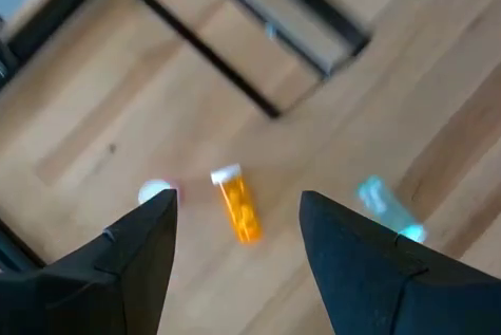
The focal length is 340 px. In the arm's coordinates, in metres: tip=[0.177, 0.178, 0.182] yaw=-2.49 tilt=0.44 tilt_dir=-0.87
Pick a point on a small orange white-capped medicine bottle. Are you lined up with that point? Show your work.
Small orange white-capped medicine bottle: pixel (237, 205)
Where the gripper would land: (232, 189)
Error right in the picture ~ 0.005 m
Error up in the picture ~ -0.014 m
Picture right, in the arm's axes = (cos(yaw), sin(yaw)) = (cos(-2.49), sin(-2.49)) = (-0.795, -0.606)
Picture up, in the arm's axes = (-sin(yaw), cos(yaw)) = (0.606, -0.795)
Move = error right * picture right + error up * picture up = 0.005 * (-0.795, -0.606) + (-0.014) * (0.606, -0.795) = (-0.012, 0.008) m
Target = tip + move = (0.177, 0.178) + (-0.012, 0.008) = (0.165, 0.186) m
Length of the move = sqrt((-0.012)**2 + 0.008**2) = 0.014 m
Lined up (within 0.02 m)? 0.014 < 0.02, so yes
